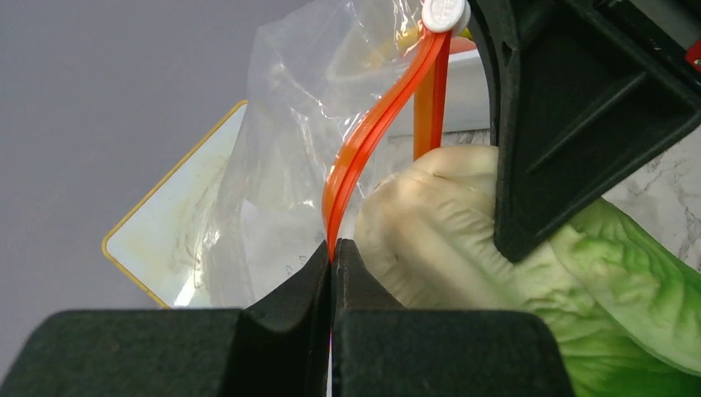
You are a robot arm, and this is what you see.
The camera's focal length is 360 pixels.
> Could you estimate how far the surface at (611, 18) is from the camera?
Roughly 11 cm
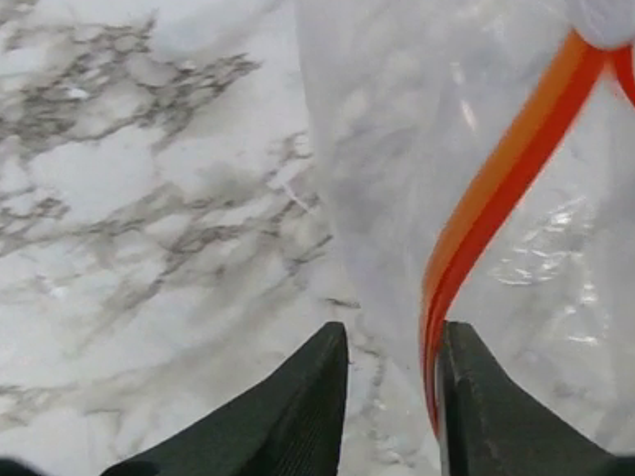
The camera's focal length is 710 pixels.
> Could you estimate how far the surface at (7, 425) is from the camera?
Roughly 36 cm
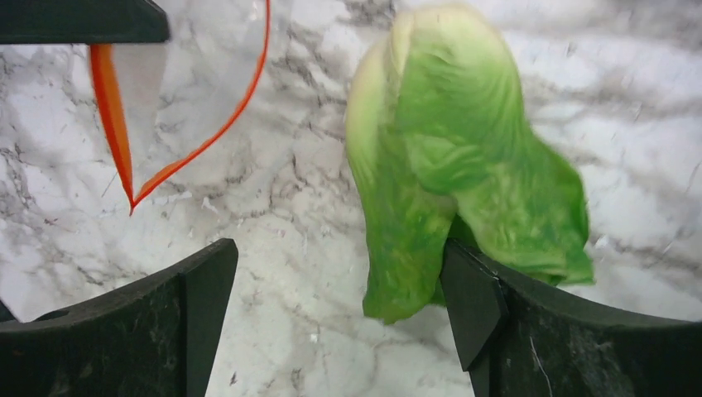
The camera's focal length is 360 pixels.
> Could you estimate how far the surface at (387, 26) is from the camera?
Roughly 28 cm
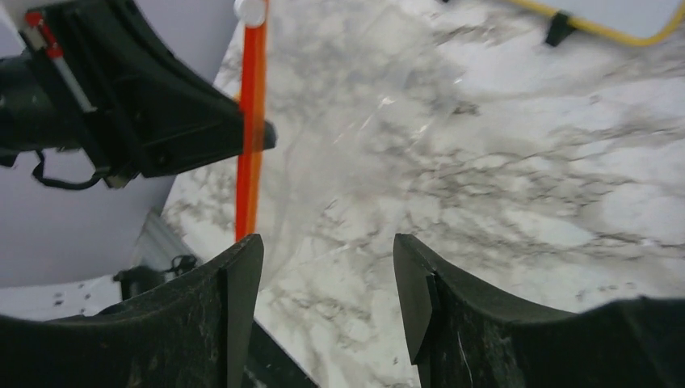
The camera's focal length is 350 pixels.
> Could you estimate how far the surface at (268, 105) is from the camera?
Roughly 59 cm
